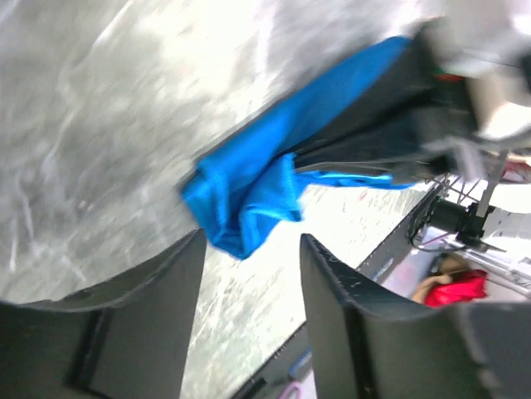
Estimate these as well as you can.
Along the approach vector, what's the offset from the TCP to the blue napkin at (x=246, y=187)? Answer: 63 millimetres
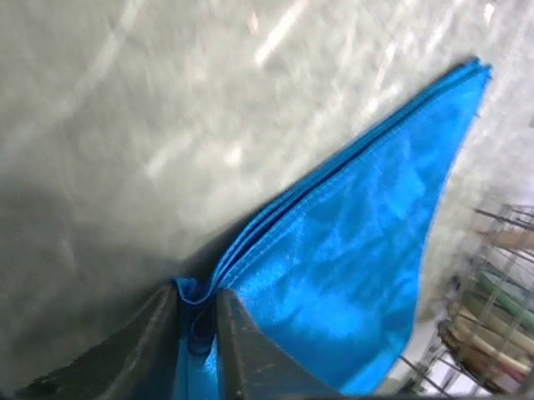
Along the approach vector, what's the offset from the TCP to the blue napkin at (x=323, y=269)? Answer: 56 millimetres
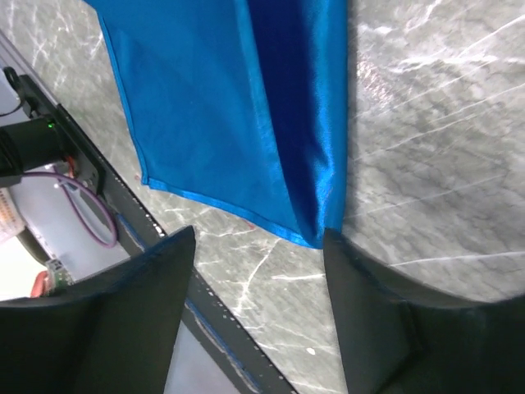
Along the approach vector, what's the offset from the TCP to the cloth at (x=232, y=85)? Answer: 123 millimetres
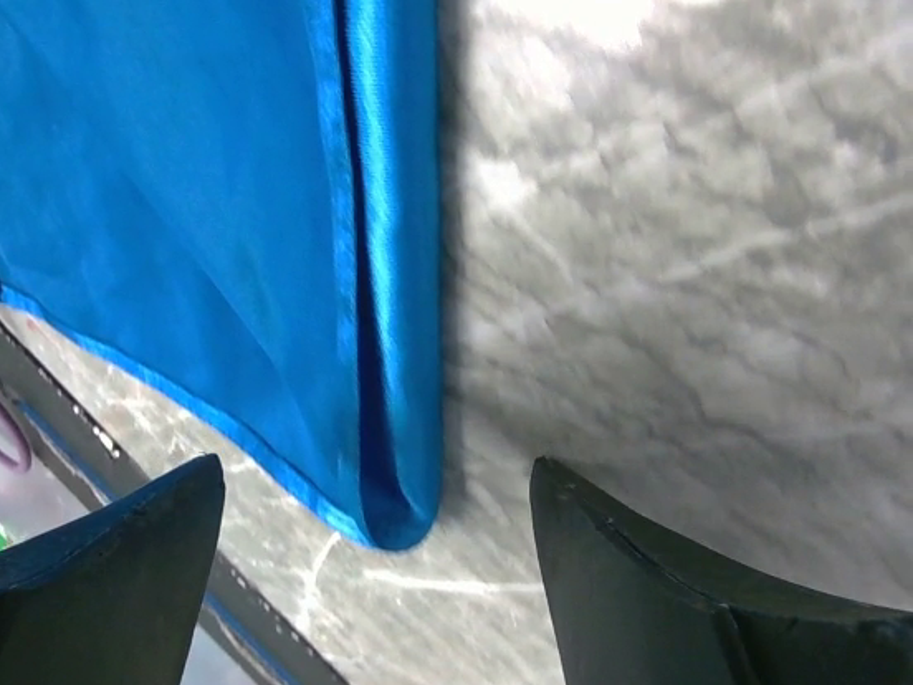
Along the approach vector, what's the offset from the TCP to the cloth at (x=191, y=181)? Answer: 64 millimetres
